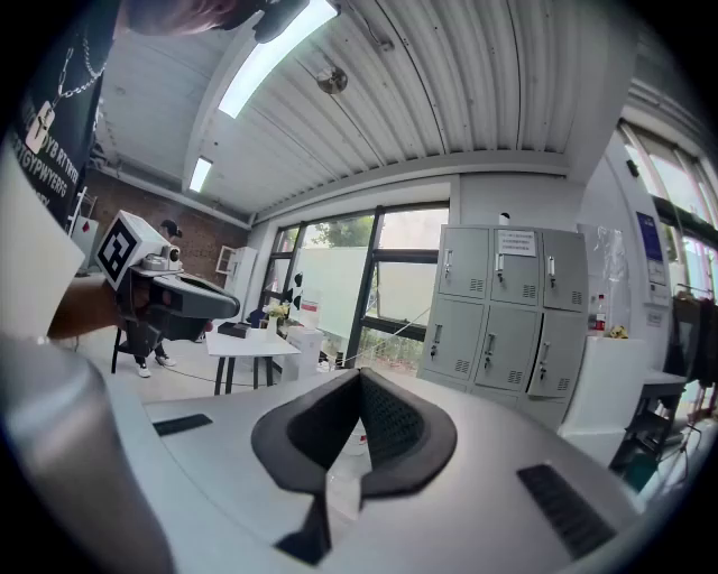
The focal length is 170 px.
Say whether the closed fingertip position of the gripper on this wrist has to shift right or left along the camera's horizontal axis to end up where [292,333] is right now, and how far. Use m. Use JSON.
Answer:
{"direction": "left", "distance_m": 0.763}

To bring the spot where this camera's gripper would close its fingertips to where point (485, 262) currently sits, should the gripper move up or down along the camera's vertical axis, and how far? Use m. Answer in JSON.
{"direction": "up", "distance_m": 0.182}

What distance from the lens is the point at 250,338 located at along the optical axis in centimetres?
137.1

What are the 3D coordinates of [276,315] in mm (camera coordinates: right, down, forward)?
(-765, 274, 1439)

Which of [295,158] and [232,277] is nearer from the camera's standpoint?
[295,158]

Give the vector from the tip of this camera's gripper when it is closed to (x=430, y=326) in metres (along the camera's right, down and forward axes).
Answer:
(0.414, 0.191, 0.839)

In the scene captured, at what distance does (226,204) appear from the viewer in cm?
322.2

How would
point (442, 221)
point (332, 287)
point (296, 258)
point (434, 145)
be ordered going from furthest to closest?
point (296, 258)
point (332, 287)
point (442, 221)
point (434, 145)

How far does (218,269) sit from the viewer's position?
11.115 ft

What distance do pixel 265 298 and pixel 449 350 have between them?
3.705 m

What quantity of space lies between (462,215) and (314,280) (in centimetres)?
222.7

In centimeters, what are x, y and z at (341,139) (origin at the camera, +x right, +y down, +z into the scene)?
(-21.2, -159.9, 152.1)

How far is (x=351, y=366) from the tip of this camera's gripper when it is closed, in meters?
2.112

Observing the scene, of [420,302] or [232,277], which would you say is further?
[232,277]

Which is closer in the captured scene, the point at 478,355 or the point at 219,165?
the point at 478,355

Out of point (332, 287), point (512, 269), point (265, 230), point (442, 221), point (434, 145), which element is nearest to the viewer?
point (512, 269)

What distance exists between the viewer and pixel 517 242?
0.752 meters

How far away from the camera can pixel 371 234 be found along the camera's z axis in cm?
215.5

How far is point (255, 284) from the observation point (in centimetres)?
335.2

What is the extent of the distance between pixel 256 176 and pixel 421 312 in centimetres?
322.6

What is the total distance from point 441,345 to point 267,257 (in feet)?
12.407

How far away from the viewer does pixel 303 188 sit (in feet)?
8.434

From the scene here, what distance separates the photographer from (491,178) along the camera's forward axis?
1266 mm

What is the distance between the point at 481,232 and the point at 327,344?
2295 millimetres

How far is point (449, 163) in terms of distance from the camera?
4.589 ft

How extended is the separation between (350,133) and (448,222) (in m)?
1.375

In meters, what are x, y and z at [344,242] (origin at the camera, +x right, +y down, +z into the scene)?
(-0.244, -0.652, 2.538)
